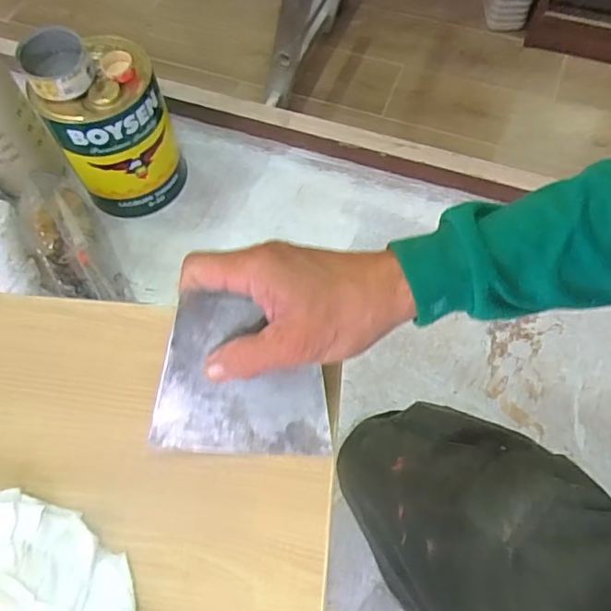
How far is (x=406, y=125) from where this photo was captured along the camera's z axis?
4.535 feet

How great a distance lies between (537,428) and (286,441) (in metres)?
0.469

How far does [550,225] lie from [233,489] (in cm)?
23.1

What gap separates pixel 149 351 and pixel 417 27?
5.023 ft

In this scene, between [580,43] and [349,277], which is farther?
[580,43]

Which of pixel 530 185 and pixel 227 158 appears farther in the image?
pixel 227 158

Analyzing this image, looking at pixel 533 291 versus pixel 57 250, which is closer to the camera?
pixel 533 291

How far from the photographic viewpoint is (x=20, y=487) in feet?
1.054

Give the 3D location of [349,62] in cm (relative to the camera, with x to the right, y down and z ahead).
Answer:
(11.8, -65.5, 144.8)

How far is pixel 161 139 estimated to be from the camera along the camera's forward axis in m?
0.759

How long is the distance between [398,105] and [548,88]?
406 mm

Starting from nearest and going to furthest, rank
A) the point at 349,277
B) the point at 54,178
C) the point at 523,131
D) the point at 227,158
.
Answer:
1. the point at 349,277
2. the point at 54,178
3. the point at 227,158
4. the point at 523,131

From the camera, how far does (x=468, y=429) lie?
480mm

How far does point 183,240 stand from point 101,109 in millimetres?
199

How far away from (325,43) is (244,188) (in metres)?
0.922

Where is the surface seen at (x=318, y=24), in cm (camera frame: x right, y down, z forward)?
(3.6, -75.5, 144.5)

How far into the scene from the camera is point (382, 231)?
0.770m

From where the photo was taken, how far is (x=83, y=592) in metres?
0.292

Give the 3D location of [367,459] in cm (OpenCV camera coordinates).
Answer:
(6.4, 15.7, 55.0)

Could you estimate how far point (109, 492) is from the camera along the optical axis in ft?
1.052

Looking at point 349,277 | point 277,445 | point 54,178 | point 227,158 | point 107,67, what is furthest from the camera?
point 227,158

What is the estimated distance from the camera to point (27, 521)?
30.6 cm

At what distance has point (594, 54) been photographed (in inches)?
56.76
